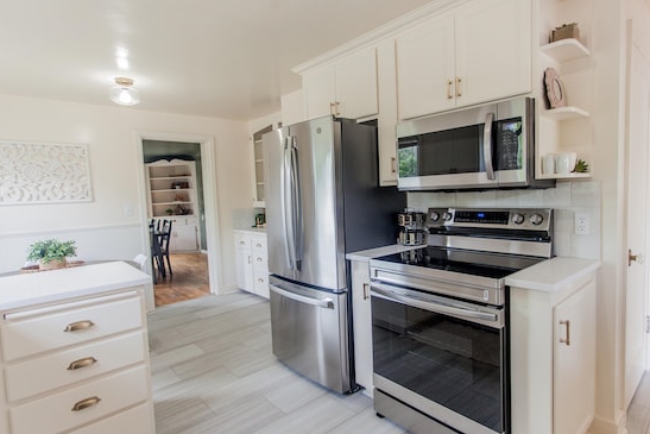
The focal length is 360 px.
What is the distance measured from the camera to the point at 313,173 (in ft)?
7.71

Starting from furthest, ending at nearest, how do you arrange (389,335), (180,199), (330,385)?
(180,199) → (330,385) → (389,335)

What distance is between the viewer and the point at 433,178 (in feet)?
6.79

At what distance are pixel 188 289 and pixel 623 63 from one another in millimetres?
5426

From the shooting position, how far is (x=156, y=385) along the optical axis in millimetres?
2718

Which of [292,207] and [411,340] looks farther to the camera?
[292,207]

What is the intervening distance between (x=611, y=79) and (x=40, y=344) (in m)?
2.88

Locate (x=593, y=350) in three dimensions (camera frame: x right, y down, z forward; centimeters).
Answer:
(137, 68, 178)

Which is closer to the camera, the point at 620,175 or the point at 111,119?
the point at 620,175

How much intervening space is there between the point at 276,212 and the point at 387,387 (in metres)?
1.37

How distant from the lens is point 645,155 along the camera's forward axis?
2.13 metres

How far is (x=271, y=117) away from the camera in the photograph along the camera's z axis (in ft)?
15.6

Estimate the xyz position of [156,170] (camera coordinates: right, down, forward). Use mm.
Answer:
(-4008, -1111, 8980)

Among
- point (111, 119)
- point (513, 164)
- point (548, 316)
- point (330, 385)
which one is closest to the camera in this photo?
point (548, 316)

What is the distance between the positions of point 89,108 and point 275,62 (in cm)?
243

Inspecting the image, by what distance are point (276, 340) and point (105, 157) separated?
293cm

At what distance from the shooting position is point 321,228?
234cm

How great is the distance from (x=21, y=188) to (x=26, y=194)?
67 mm

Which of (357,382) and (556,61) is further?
(357,382)

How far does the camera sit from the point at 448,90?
2.04m

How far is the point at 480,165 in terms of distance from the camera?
1835 mm

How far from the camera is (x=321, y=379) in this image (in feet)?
8.12

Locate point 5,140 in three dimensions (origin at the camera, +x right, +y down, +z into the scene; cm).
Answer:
(-303, -72, 366)
